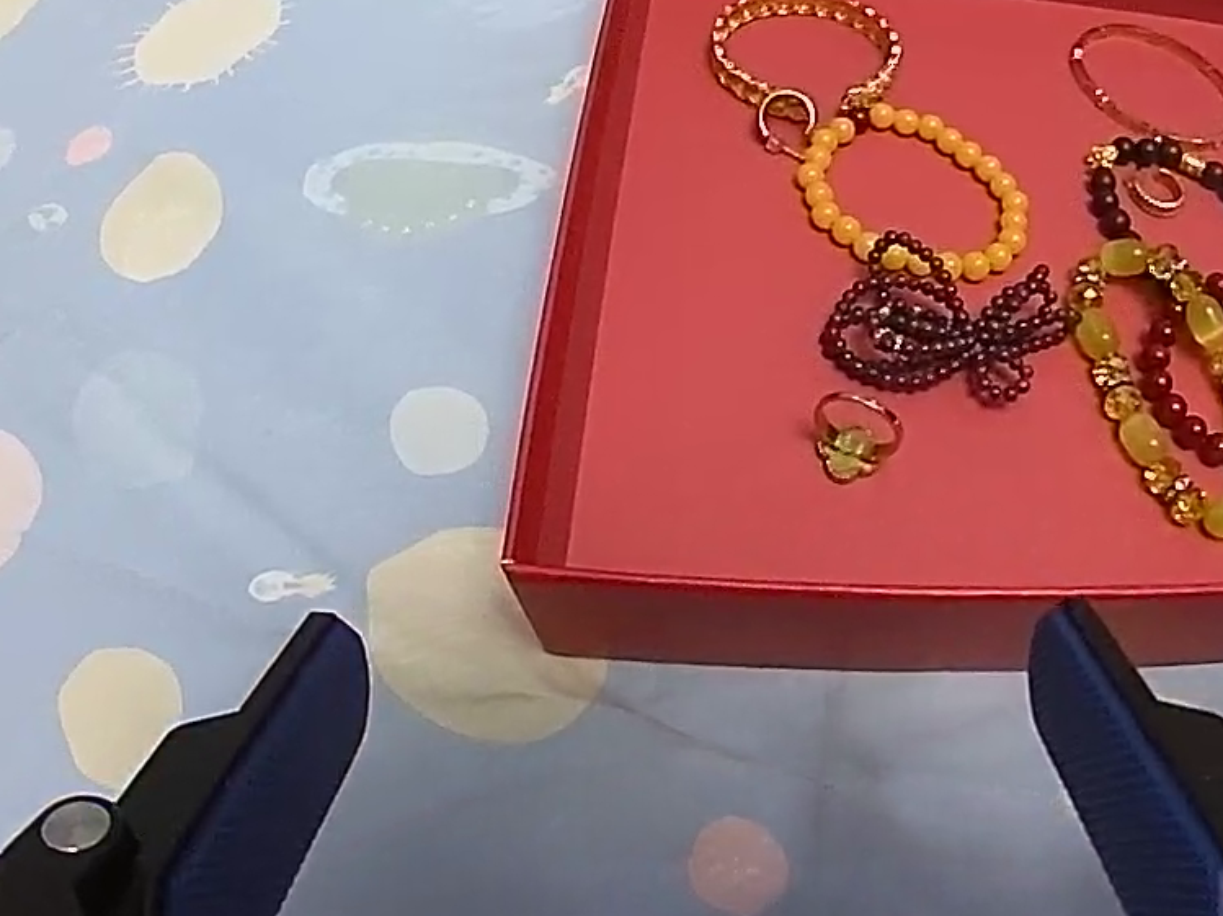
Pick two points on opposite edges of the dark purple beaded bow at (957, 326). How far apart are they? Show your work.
Real size: about 5.4 cm
Edges: (838, 298), (1046, 348)
Size in pixels = sqrt((1046 - 838)^2 + (348 - 298)^2) = 214 px
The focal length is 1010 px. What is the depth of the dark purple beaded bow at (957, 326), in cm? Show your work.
Depth = focal length * real size / size in pixels = 1010 * 5.4 / 214 = 25.5 cm
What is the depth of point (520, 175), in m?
0.278
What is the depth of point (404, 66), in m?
0.307
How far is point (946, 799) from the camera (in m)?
0.181
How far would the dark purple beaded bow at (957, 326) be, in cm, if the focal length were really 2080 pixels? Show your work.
Depth = focal length * real size / size in pixels = 2080 * 5.4 / 214 = 52.5 cm
